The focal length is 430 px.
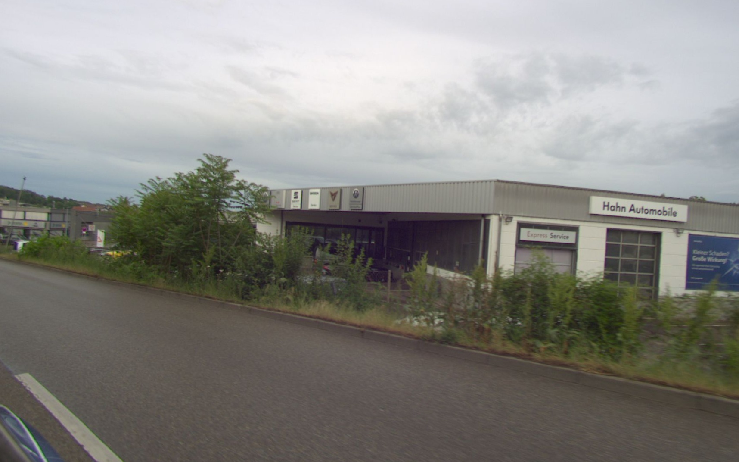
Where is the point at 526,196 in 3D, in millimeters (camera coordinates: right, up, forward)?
(6608, 1415, 18018)

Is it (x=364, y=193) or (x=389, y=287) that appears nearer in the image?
(x=389, y=287)

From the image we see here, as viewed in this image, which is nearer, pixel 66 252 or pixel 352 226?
pixel 66 252

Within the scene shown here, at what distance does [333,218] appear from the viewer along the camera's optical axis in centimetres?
3372

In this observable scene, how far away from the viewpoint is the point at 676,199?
19.8 metres

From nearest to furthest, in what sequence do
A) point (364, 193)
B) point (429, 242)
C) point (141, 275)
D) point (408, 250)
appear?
1. point (141, 275)
2. point (364, 193)
3. point (429, 242)
4. point (408, 250)

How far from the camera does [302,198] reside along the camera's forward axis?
27985 millimetres

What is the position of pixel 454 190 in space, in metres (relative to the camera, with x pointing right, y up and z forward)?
(3.81, 1.78, 19.28)

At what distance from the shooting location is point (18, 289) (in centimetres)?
1229

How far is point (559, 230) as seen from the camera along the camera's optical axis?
18.5 meters

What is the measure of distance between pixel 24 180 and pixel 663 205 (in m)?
50.9

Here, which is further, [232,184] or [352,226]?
[352,226]

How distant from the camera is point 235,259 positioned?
1046 cm

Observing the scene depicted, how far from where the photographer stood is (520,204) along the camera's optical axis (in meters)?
18.0

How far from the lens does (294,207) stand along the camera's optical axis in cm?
2847

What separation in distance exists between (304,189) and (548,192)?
1525cm

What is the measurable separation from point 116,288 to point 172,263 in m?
2.21

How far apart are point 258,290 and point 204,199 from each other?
3.36 metres

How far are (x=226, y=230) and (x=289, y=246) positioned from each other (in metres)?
3.08

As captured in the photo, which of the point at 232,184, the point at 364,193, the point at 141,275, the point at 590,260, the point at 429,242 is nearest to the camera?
the point at 232,184

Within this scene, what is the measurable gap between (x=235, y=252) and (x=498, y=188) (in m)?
11.2

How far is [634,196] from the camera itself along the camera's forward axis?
19284 millimetres

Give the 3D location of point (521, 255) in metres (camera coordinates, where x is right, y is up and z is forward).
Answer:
(6.51, -1.01, 18.40)
